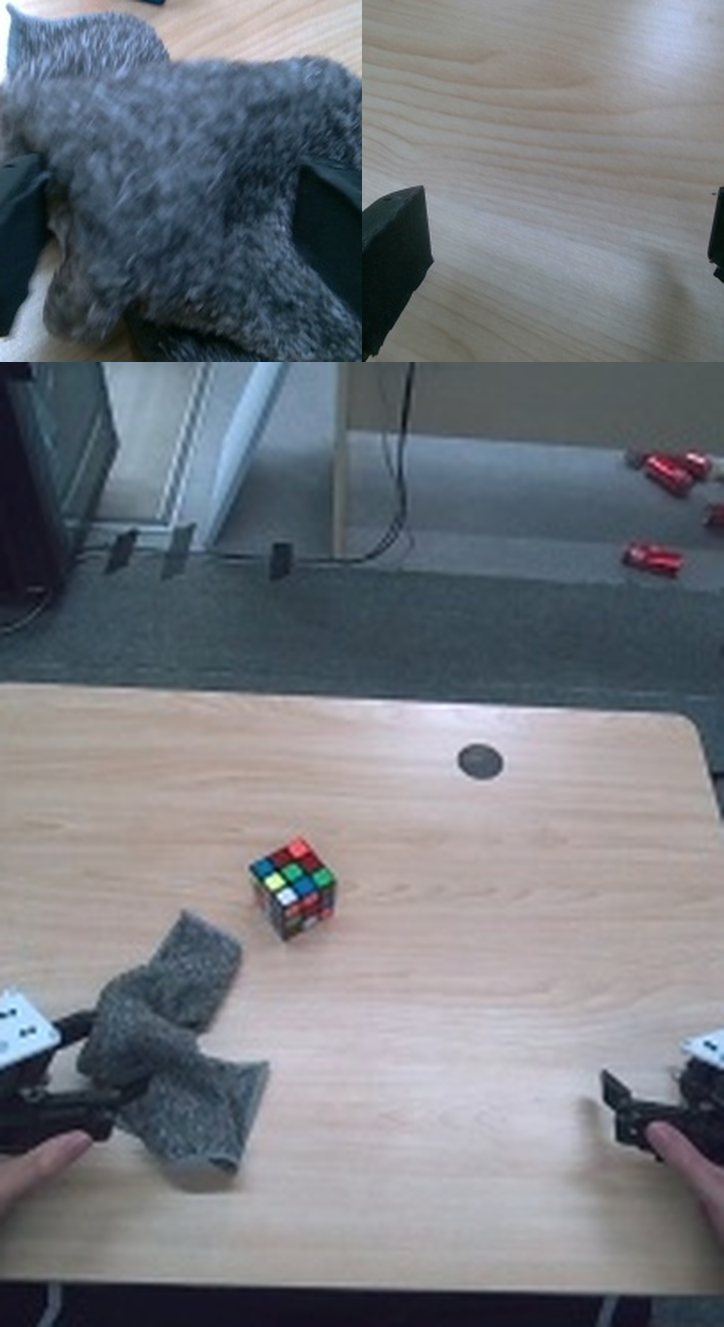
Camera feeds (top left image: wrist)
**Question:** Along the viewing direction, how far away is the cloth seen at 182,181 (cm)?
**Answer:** 9cm.

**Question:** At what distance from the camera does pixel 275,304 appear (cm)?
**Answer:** 11cm.

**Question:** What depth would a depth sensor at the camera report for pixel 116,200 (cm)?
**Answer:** 8cm.

